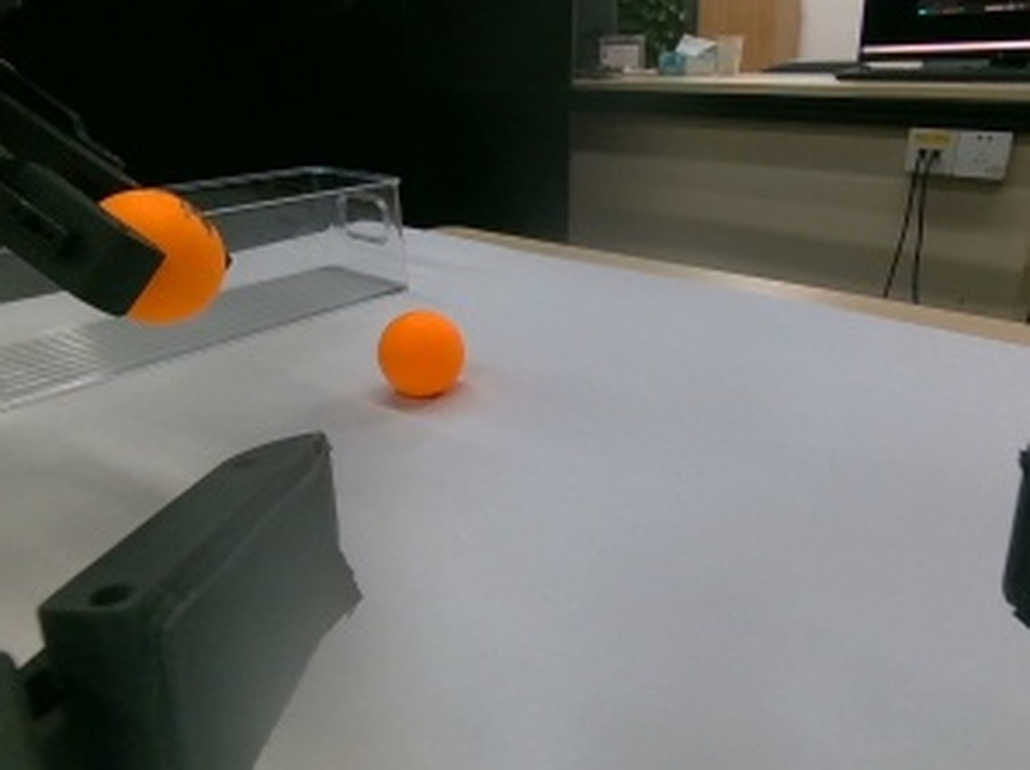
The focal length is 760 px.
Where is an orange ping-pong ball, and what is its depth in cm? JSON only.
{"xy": [189, 279], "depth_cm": 22.2}
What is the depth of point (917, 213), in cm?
146.8
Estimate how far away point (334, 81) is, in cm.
105.8
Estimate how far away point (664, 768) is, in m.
0.172
